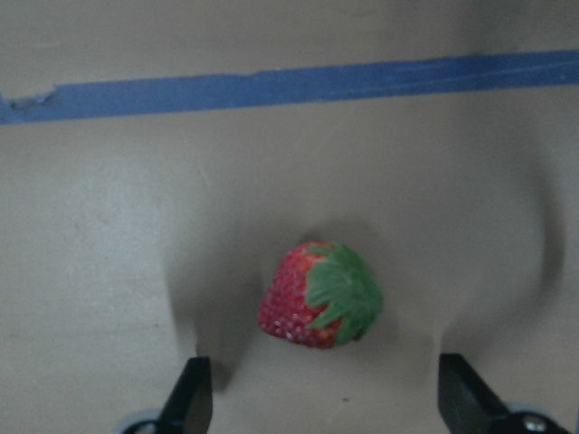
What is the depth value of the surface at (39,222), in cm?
The surface at (39,222) sits about 13.4 cm away.

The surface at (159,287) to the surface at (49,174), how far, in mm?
Looks like 49 mm.

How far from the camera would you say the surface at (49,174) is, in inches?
The depth is 5.1 in.

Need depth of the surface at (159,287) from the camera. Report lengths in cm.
The camera is 14.1 cm from the surface at (159,287).

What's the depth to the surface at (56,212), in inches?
It's about 5.3 in away.

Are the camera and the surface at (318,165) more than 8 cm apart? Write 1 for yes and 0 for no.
1

